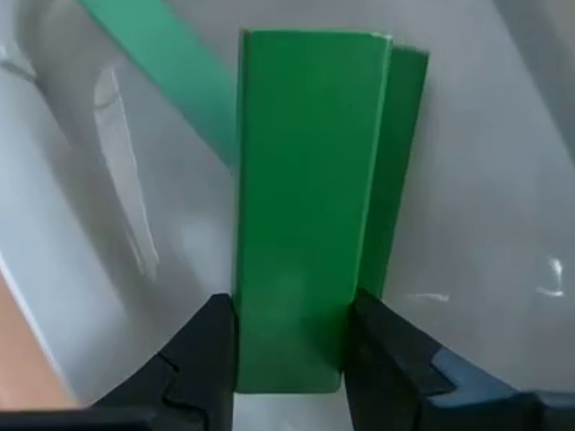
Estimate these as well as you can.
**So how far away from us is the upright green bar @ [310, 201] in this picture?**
9 centimetres.

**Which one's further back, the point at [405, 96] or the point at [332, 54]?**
The point at [405, 96].

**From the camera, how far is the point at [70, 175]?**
13 centimetres.

